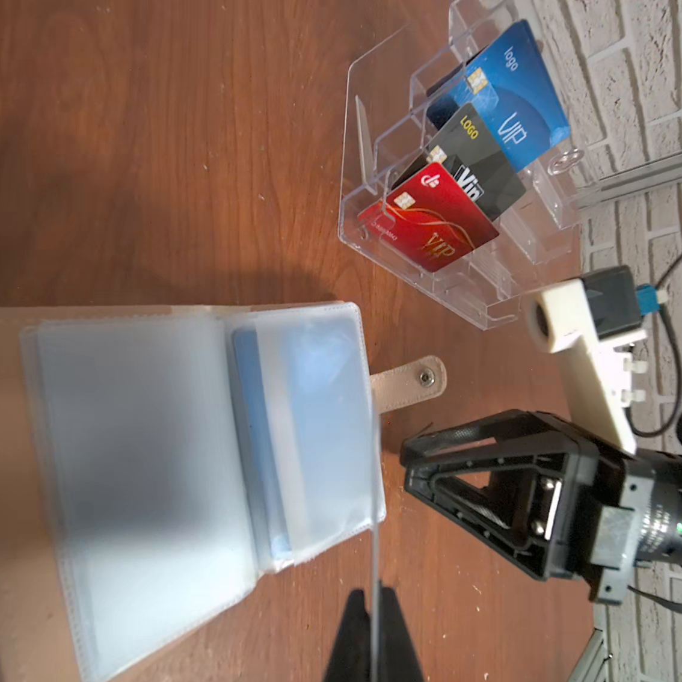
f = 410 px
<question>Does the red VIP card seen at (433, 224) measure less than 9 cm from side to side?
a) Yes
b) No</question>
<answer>a)</answer>
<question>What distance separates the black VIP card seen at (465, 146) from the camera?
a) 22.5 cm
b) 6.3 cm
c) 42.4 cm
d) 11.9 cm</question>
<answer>a)</answer>
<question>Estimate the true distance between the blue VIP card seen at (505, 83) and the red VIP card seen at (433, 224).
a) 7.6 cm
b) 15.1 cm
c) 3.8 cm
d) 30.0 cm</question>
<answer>a)</answer>
